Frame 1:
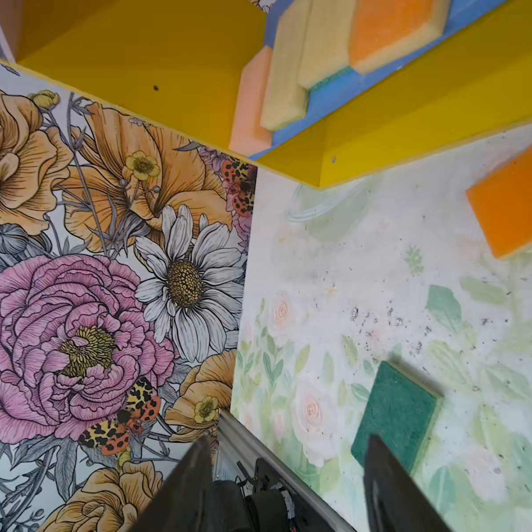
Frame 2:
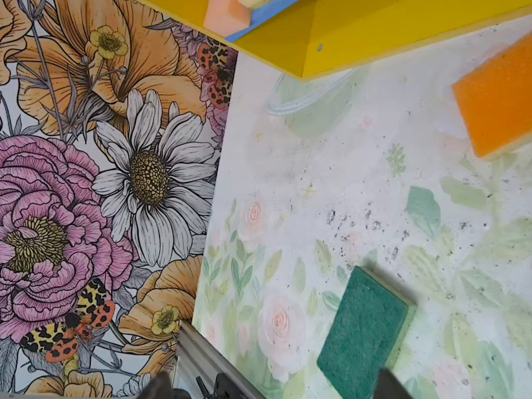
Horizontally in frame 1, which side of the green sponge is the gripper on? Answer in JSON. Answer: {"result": "left"}
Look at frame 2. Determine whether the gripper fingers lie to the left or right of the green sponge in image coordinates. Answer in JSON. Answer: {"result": "left"}
